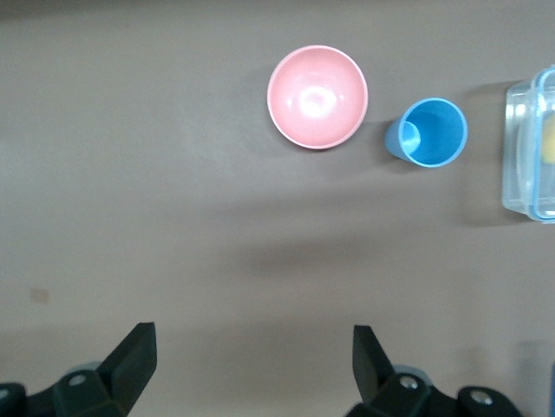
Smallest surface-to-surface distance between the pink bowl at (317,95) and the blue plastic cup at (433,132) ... 3.4 centimeters
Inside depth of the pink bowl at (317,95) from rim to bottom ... 4.0 centimeters
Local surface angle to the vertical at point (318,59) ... 46 deg
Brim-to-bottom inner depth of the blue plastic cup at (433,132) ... 9.8 centimeters
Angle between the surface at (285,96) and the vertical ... 55 deg
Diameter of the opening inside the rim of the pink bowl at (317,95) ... 12.8 centimeters
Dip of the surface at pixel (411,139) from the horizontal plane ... 11 deg
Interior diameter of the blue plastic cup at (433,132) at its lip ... 7.7 centimeters
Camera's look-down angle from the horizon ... 82 deg
